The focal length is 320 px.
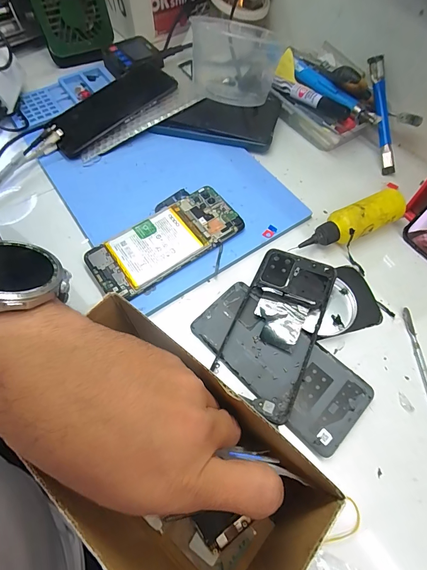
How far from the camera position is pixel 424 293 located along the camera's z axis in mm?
320

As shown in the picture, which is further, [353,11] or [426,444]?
[353,11]

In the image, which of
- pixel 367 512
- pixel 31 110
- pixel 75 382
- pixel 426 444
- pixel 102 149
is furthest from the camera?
pixel 31 110

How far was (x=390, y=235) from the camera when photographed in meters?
0.352

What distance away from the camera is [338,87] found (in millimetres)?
401

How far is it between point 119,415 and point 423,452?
249 mm

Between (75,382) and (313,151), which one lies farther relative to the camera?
(313,151)

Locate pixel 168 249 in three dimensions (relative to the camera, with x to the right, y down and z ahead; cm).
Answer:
(-4.5, -3.6, 32.0)

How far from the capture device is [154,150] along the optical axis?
39.1cm

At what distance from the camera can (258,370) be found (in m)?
0.280

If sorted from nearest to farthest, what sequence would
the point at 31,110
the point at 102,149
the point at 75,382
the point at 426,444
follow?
1. the point at 75,382
2. the point at 426,444
3. the point at 102,149
4. the point at 31,110

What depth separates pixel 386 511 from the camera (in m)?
0.236

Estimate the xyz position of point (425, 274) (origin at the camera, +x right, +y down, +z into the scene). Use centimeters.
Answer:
(21.9, -1.0, 33.0)

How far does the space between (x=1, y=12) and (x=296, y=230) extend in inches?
25.19

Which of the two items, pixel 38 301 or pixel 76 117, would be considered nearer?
pixel 38 301

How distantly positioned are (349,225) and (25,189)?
364mm

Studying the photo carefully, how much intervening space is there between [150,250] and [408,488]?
293mm

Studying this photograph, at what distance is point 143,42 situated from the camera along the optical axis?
46.0 cm

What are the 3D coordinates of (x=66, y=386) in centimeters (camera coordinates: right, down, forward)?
(-6.6, 4.5, 14.3)

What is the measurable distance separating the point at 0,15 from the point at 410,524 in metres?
0.875

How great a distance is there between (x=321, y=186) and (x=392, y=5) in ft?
0.704

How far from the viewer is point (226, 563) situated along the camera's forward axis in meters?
0.213

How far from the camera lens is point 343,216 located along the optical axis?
0.325 m
